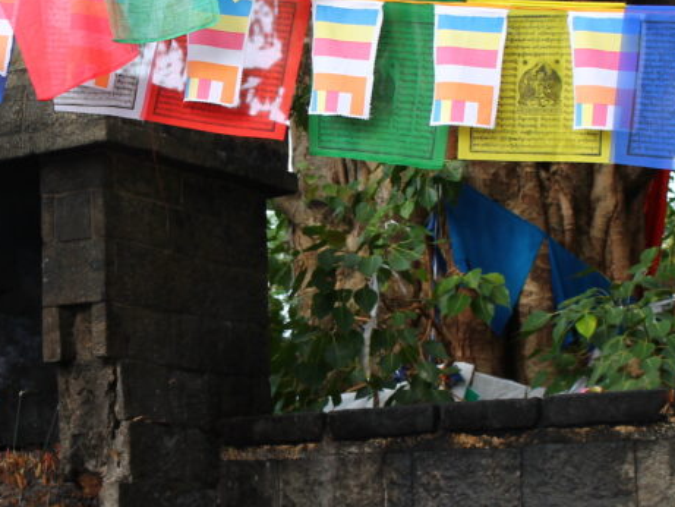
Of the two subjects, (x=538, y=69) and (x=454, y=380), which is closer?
(x=538, y=69)

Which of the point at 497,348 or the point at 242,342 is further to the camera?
the point at 497,348

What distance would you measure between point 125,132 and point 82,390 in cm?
93

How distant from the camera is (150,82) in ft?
19.4

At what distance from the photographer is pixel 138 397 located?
19.4 ft

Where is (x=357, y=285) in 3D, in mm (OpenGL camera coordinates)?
(98, -152, -8192)

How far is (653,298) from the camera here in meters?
6.94

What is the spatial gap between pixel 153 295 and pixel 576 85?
1.66 metres

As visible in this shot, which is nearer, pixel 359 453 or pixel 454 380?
pixel 359 453

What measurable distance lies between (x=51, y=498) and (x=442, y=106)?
6.44 feet

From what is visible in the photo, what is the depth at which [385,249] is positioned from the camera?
6755mm

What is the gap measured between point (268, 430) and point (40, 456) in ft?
3.03

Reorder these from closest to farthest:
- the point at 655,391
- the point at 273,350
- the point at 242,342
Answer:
the point at 655,391
the point at 242,342
the point at 273,350

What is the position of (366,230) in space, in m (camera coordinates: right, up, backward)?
(0.12, 0.09, -6.92)

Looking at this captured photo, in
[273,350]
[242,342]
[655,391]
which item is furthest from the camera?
[273,350]

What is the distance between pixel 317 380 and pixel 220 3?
63.7 inches

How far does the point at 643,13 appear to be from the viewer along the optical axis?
5.76 meters

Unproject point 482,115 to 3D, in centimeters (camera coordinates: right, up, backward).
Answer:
(49, 47, -579)

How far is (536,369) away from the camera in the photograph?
7.90 metres

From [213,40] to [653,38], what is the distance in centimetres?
151

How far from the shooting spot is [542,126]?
19.0ft

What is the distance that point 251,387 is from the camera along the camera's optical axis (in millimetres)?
6452

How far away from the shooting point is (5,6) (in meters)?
5.95
